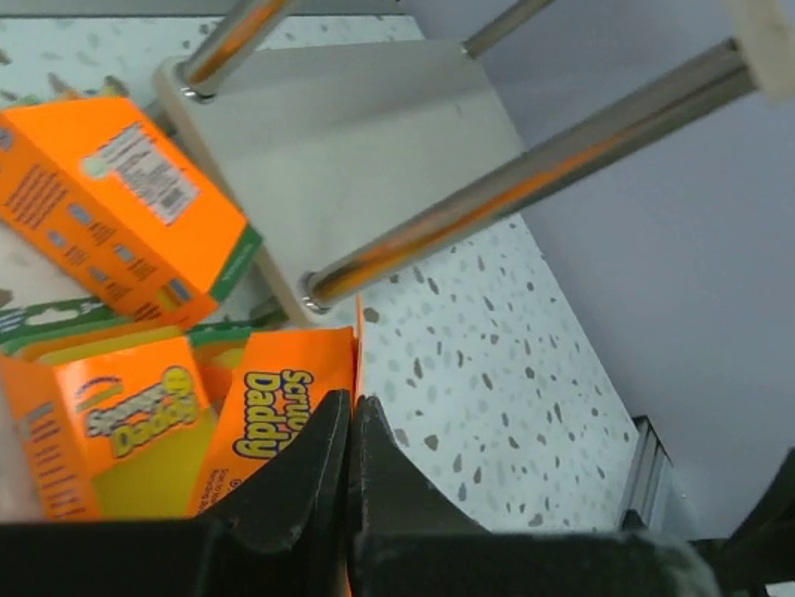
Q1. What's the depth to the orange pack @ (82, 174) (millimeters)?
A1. 288 mm

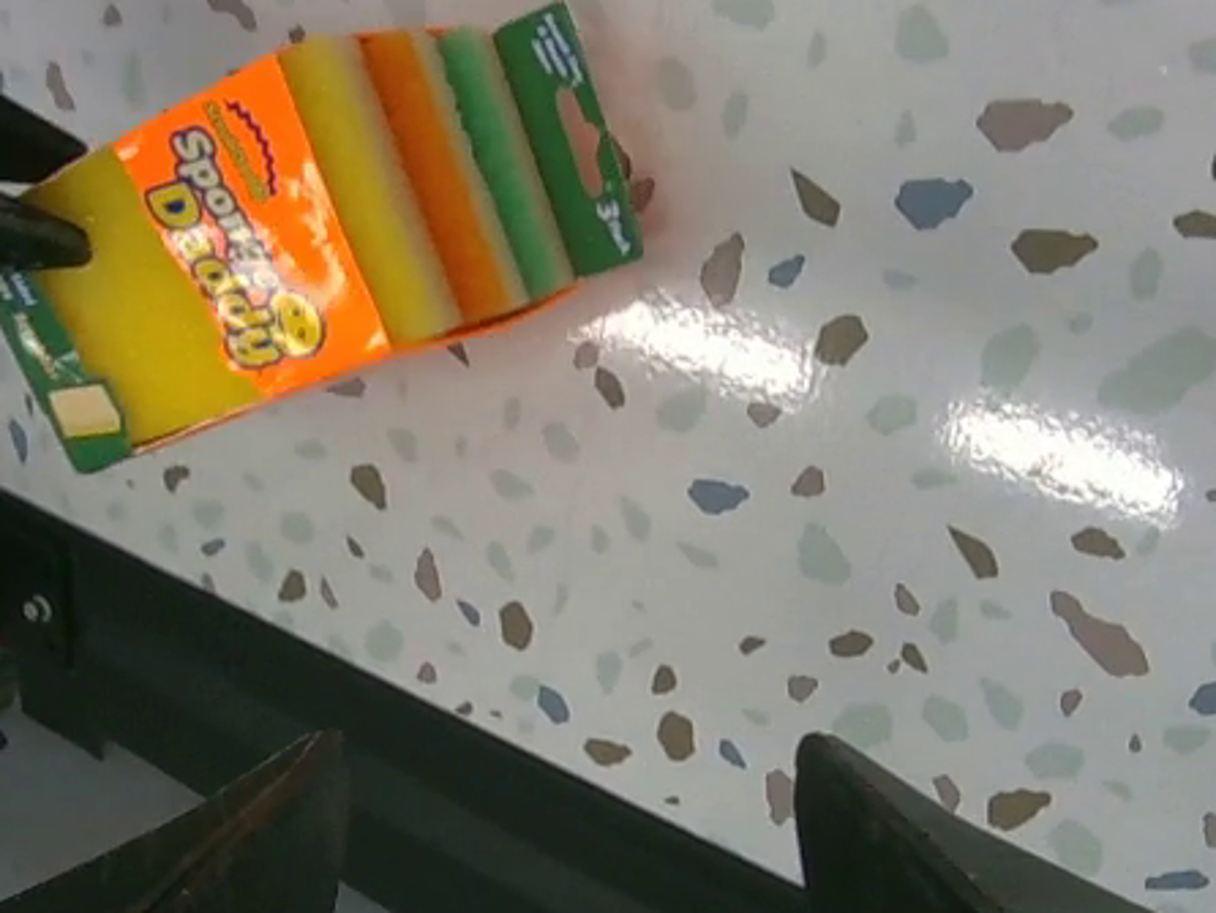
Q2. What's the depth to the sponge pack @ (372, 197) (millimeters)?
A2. 244 mm

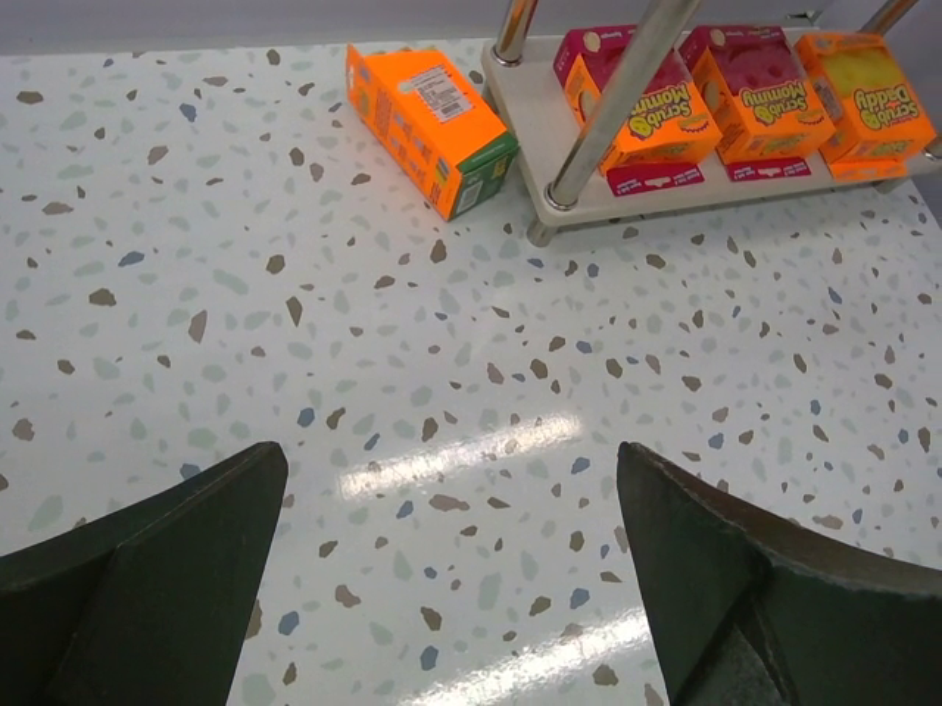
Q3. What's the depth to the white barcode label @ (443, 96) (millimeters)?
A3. 486 mm

